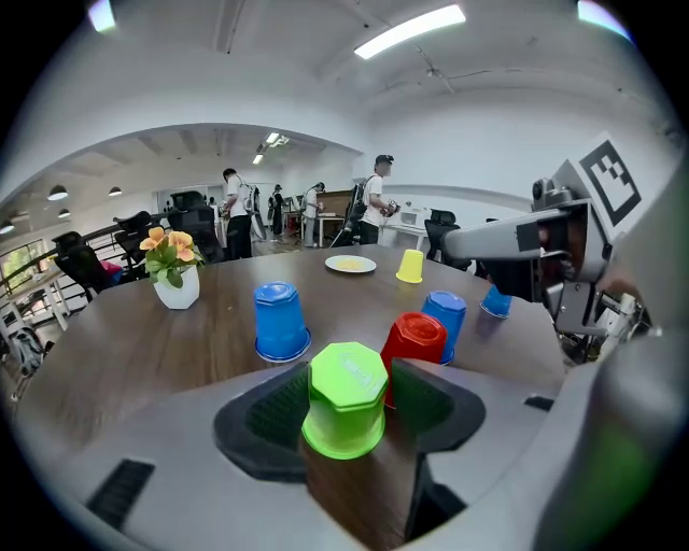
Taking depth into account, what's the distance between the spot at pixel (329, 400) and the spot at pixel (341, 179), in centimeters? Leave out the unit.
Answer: 408.1
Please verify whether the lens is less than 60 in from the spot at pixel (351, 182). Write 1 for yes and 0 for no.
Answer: 0
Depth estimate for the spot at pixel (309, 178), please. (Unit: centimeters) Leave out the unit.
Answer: 411.9
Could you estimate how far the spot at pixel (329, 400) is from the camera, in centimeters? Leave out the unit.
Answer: 8.6
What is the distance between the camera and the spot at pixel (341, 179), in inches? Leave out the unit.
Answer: 133.8
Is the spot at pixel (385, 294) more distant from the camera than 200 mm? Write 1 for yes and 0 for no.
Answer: 1
